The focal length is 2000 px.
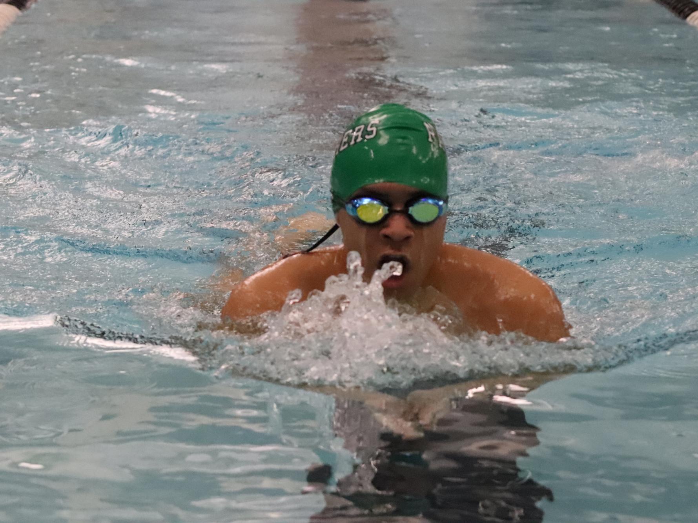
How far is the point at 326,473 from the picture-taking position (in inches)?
176

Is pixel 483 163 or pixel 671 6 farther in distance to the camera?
pixel 671 6

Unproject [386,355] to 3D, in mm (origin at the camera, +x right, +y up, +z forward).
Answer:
(100, -252, 5351)

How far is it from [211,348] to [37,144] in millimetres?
6208

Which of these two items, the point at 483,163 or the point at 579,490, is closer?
the point at 579,490

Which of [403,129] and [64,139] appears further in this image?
[64,139]

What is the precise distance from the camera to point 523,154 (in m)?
11.3

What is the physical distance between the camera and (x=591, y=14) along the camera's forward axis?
2148cm

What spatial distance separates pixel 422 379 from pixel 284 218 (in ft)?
13.1

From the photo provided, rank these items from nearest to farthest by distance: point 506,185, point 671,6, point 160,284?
point 160,284, point 506,185, point 671,6

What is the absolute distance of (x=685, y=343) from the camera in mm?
6224

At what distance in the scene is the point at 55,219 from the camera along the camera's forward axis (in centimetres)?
927

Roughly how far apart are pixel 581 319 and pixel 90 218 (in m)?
3.26

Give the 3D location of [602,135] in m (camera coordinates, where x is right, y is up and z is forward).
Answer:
(1.53, 0.76, 12.08)

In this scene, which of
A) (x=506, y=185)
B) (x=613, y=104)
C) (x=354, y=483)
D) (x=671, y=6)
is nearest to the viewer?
(x=354, y=483)

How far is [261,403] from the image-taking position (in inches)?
205

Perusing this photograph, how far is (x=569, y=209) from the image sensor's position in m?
9.60

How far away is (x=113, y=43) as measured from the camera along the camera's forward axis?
61.0 feet

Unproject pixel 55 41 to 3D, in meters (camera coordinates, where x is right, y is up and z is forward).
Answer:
(-2.72, 2.04, 18.61)

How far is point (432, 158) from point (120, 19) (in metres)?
16.1

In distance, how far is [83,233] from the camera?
892cm

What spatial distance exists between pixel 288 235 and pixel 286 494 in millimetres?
4182

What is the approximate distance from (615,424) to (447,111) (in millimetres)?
8654
